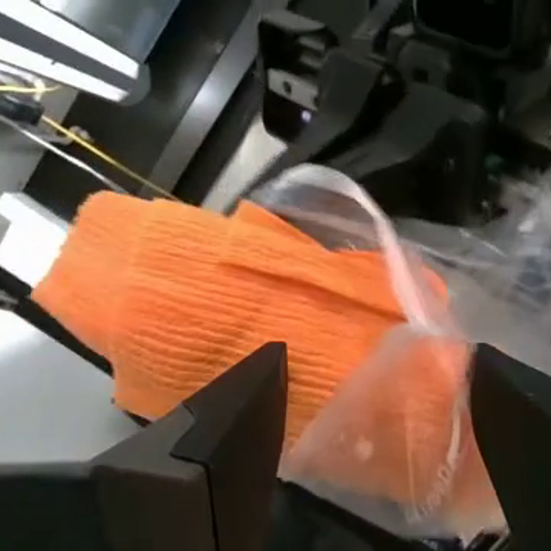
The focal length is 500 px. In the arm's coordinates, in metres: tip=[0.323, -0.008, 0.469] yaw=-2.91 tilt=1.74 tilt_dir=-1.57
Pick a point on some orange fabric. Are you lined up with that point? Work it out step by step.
Orange fabric: at (179, 283)
Going straight down, the gripper lands at: (397, 374)
Offset right in the image ≈ -0.015 m
Offset up in the image ≈ 0.013 m
Image right, in the arm's axes = (cos(yaw), sin(yaw)) = (cos(-2.91), sin(-2.91)) = (-0.973, -0.230)
Image up, in the arm's axes = (-sin(yaw), cos(yaw)) = (0.230, -0.973)
Move = offset right · image right + offset up · image up = -0.015 · (-0.973, -0.230) + 0.013 · (0.230, -0.973) = (0.018, -0.009) m
Goal = tip + move = (0.323, -0.008) + (0.018, -0.009) = (0.341, -0.017) m
Distance to move = √(0.018² + (-0.009)²) = 0.02012 m
Lined up (within 0.02 m)? 0.02012 ≥ 0.02, so no
